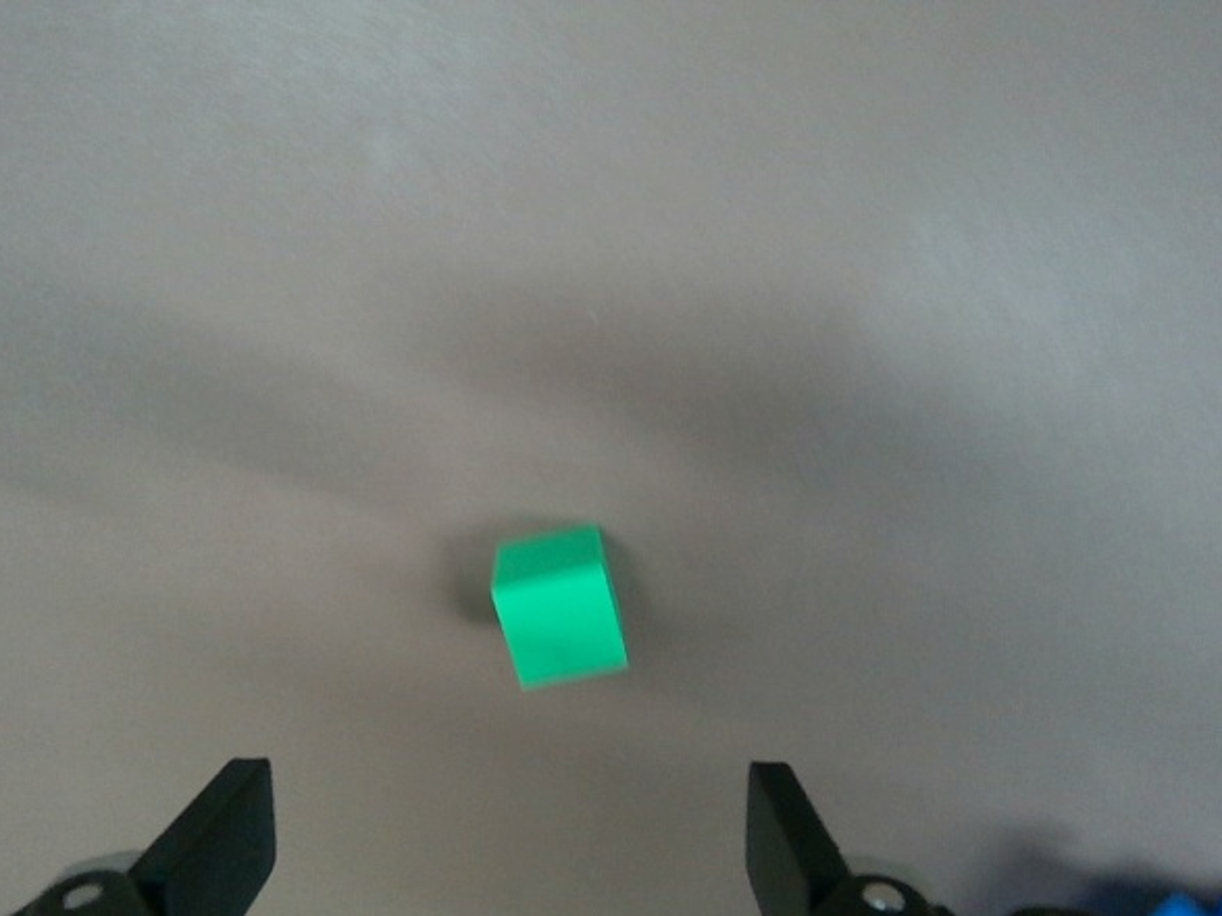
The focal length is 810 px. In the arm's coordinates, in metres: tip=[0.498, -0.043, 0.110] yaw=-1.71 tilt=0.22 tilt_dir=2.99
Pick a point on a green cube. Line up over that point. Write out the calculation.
Green cube: pixel (552, 594)
Going straight down, the gripper lands at: (527, 643)
Offset right in the picture ≈ 0.008 m
Offset up in the picture ≈ 0.016 m
Picture right, in the arm's axes = (cos(yaw), sin(yaw)) = (cos(-1.71), sin(-1.71)) = (-0.139, -0.990)
Picture up, in the arm's axes = (-sin(yaw), cos(yaw)) = (0.990, -0.139)
Move = offset right × picture right + offset up × picture up = 0.008 × (-0.139, -0.990) + 0.016 × (0.990, -0.139) = (0.015, -0.010) m
Target = tip + move = (0.498, -0.043) + (0.015, -0.010) = (0.513, -0.053) m
Distance to move = √(0.015² + (-0.010)²) = 0.018 m
Lined up before the move (within 0.02 m)? 0.018 < 0.02, so yes
